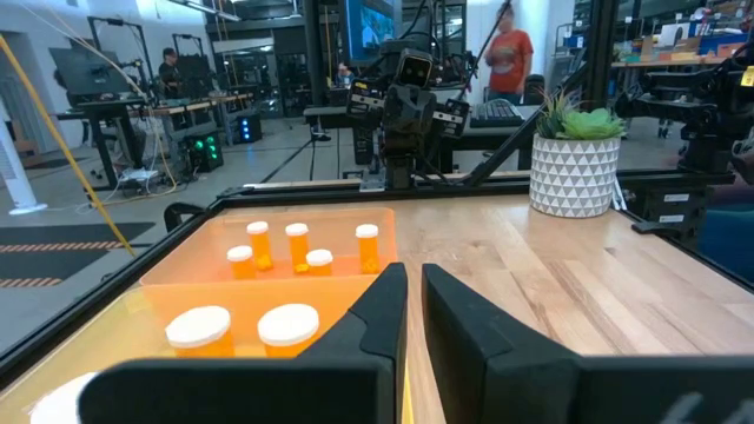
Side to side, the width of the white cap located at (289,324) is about 4 centimetres.
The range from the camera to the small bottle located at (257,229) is 49 centimetres.
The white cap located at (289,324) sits 28 centimetres from the camera.
